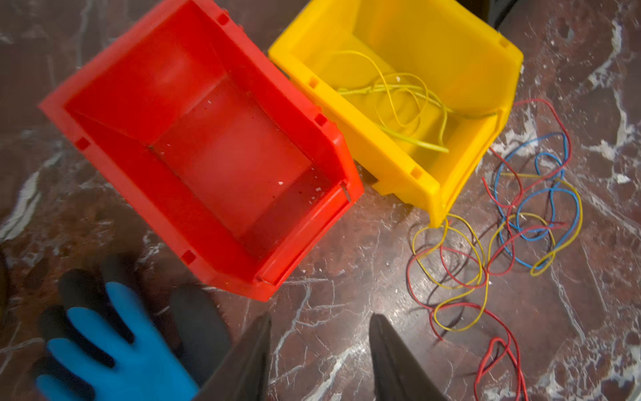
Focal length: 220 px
farther from camera (point [533, 81] vs point [224, 190]): point [533, 81]
point [211, 368] camera range (centimeters): 18.7
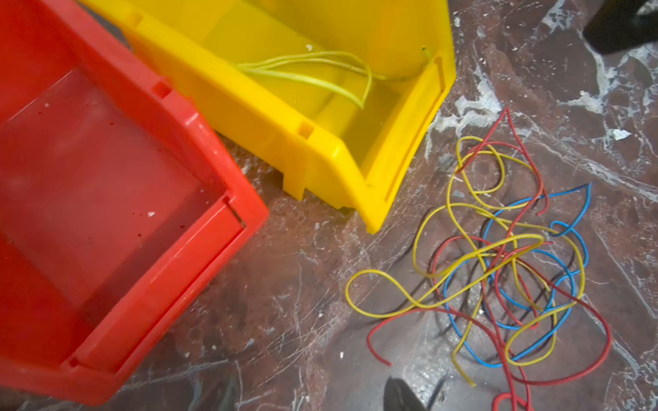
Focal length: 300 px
farther from camera (point [200, 276] vs point [559, 13]): point [559, 13]
point [250, 387] camera range (centimeters): 16.5
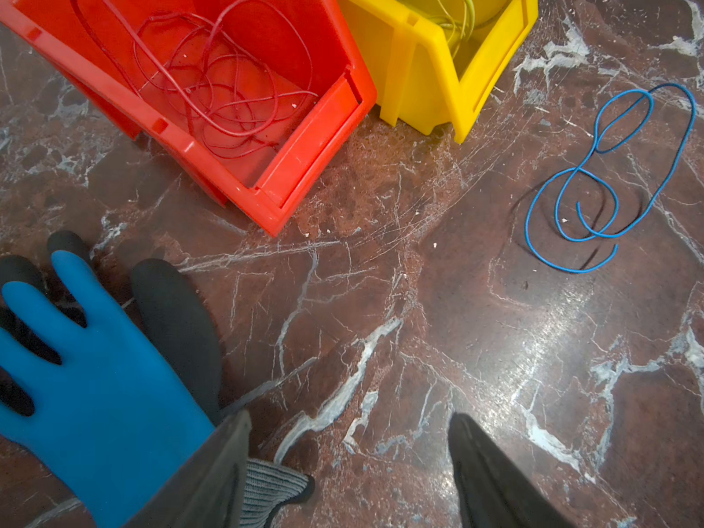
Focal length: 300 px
farther from camera (point [89, 375] vs point [584, 193]): point [584, 193]
point [570, 29] camera range (centimeters): 26.1
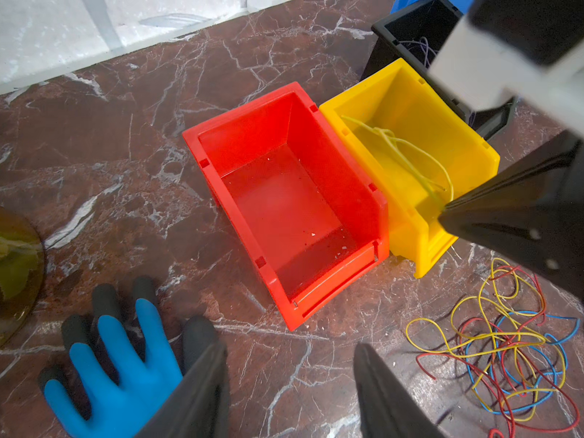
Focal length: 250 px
farther from camera (point [278, 129] vs point [372, 215]): point [278, 129]
point [295, 346] camera range (centimeters): 23.8
